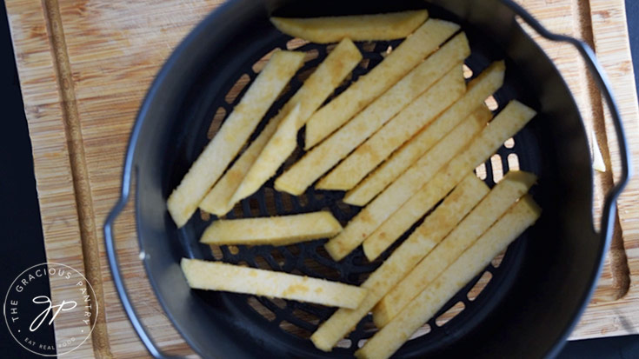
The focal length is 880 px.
**Question:** Depth estimate for the french fry at <269, 284>, please. Use metres.
**Answer:** Roughly 0.44 m.

**Question:** Could a parallel gripper set to 0.024 m close around the french fry at <269, 284>?
**Answer:** Yes.

**Question:** what length is the french fry at <269, 284>
Use metres.
**Answer:** Roughly 0.09 m.

